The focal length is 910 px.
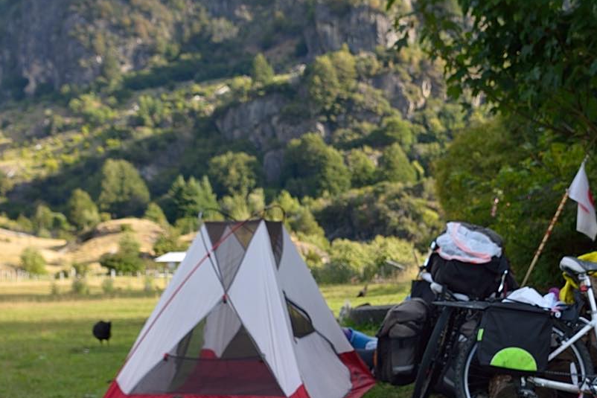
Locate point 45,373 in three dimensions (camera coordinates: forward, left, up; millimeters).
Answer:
(11147, 2999, -2112)

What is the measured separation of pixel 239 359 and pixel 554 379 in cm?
262

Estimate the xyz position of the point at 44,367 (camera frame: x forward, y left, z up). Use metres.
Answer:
(11.67, 3.16, -2.14)

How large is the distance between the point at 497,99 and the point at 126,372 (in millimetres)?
3876

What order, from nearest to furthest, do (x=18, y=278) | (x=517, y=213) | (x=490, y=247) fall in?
(x=490, y=247)
(x=517, y=213)
(x=18, y=278)

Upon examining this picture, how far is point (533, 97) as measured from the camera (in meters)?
7.32

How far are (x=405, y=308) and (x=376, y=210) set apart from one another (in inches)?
2285

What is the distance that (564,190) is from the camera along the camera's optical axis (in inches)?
326

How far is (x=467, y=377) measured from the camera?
6.66 meters

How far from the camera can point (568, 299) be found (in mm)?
7070

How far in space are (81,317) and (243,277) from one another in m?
13.0

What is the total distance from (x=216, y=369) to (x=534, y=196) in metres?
3.42

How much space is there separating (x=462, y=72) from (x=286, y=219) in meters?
2.68

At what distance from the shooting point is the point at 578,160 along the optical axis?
8.46 metres

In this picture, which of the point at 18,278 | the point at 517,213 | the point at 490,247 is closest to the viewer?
the point at 490,247

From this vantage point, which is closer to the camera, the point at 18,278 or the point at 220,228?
the point at 220,228

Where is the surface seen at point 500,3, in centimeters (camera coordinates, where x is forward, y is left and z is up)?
(728, -160, 153)

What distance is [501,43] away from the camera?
757 centimetres

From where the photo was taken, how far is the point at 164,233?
76317 mm

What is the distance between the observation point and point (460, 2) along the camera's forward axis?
7451 millimetres

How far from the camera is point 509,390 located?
661 centimetres

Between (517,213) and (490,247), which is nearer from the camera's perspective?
(490,247)
